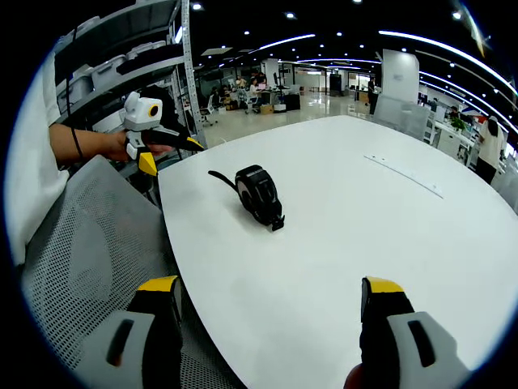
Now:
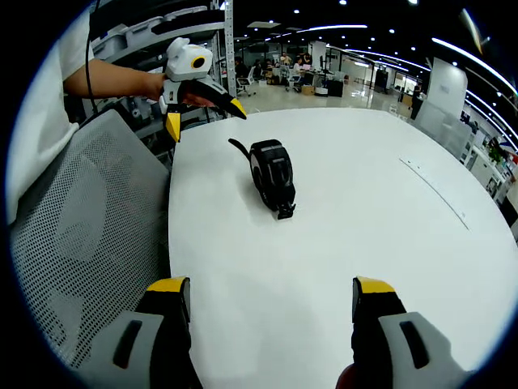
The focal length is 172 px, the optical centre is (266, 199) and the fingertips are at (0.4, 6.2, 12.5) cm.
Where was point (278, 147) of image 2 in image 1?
[260, 171]
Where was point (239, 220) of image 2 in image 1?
[236, 239]
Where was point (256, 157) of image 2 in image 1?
[244, 182]
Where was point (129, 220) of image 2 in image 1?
[137, 259]
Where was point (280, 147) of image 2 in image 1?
[262, 171]
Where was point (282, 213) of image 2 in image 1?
[275, 226]
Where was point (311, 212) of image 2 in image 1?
[300, 221]
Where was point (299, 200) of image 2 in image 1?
[286, 212]
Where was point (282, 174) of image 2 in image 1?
[268, 192]
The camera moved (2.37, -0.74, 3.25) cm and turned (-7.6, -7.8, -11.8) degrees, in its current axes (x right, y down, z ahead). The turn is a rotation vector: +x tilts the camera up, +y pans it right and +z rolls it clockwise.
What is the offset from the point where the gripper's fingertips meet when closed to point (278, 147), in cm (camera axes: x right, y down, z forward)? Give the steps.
Match in image 1: (260, 171)
Lens distortion: small
With the camera's turn undone = (260, 171) rotated by (7.6, 7.8, 11.8) degrees = (292, 149)
Shift in x = 292 - 278 = 14 px
Pixels from centre = 292 - 266 = 26 px
Depth = (focal length * move right - pixels from centre * move ahead) / shift = (172 * 2.37 - 26 * 3.25) / 14 = (407.64 - 84.5) / 14 = 323.14 / 14 = 23.1 cm
Right of the camera = (x - centre x) * depth / focal length = (278 - 266) * 23.1 / 172 = 1.6 cm
Down from the camera = (y - centre y) * depth / focal length = (147 - 199) * 23.1 / 172 = -7.0 cm
Offset = (right, down, depth) - fingertips = (1.6, -7.0, 23.1) - (0.4, 6.2, 12.5) = (1.2, -13.2, 10.6) cm
Would closing now pinch that exact spot? no
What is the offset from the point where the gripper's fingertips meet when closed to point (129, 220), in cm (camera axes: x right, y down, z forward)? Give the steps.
Match in image 1: (137, 259)
Lens distortion: large, but it mostly cancels out here
With the camera's turn undone = (137, 259) rotated by (7.6, 7.8, 11.8) degrees = (167, 209)
Shift in x = 167 - 129 = 38 px
Pixels from centre = 167 - 266 = -99 px
Depth = (focal length * move right - pixels from centre * move ahead) / shift = (172 * 2.37 - (-99) * 3.25) / 38 = (407.64 - (-321.75)) / 38 = 729.39 / 38 = 19.2 cm
Right of the camera: about -19.9 cm
Down from the camera: about 3.0 cm
Offset = (right, down, depth) - fingertips = (-19.9, 3.0, 19.2) - (0.4, 6.2, 12.5) = (-20.3, -3.2, 6.7) cm
Would closing now pinch that exact spot? no
